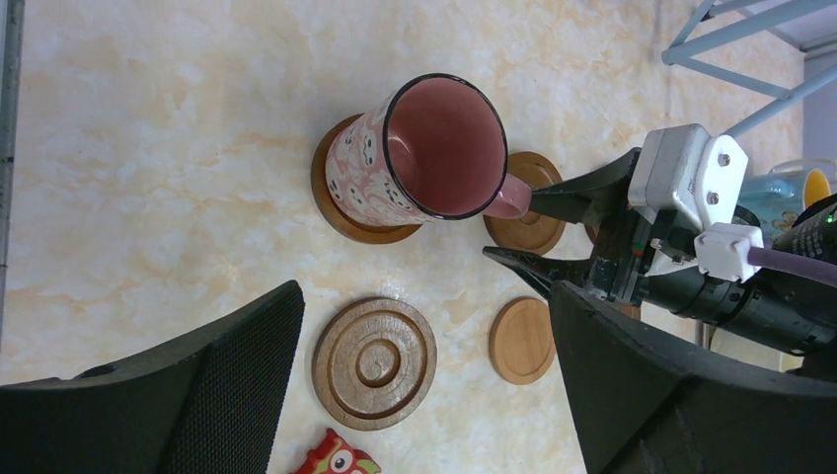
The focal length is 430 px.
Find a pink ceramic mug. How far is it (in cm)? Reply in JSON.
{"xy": [417, 158], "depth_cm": 35.9}
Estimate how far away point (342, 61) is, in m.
0.351
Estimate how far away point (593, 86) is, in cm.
50.5
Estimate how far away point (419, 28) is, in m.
0.387
